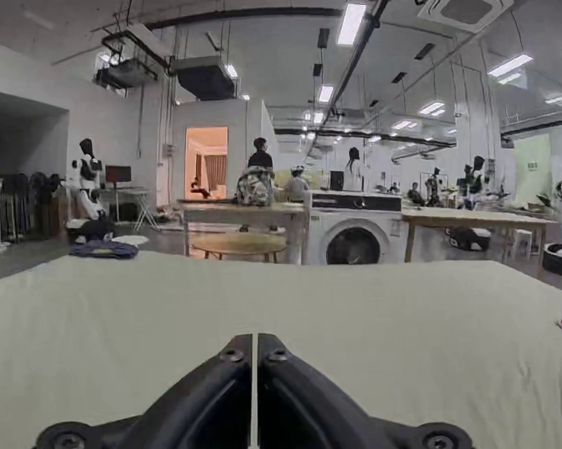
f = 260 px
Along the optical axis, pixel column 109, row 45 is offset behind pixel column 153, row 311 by 3.05 m.
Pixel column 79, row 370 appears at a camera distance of 0.31 m.
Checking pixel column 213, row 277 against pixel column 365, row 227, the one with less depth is pixel column 213, row 277.
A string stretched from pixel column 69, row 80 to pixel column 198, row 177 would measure 4.25 m.
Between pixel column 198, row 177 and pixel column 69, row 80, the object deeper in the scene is pixel column 198, row 177.
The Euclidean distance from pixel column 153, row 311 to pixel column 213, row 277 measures 0.30 m.
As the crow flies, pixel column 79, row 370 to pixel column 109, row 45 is 5.83 m.
